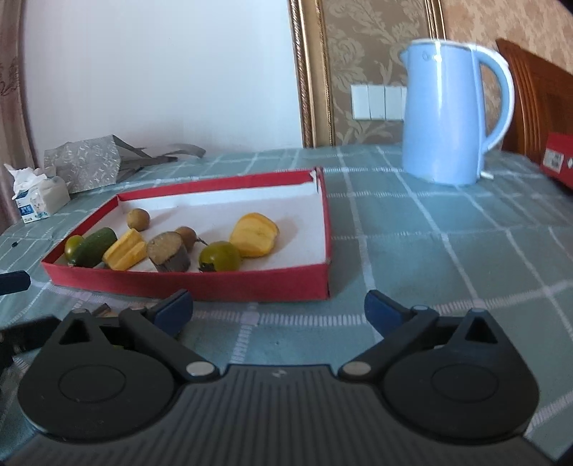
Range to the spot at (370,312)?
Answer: 12.0 centimeters.
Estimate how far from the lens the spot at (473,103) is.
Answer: 29.6 centimeters.
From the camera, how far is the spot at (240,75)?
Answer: 67.3 centimeters.
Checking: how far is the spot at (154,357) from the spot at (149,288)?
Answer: 15.3 centimeters.
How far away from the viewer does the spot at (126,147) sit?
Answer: 54.8 centimeters.
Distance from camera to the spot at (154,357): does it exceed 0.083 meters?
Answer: No.
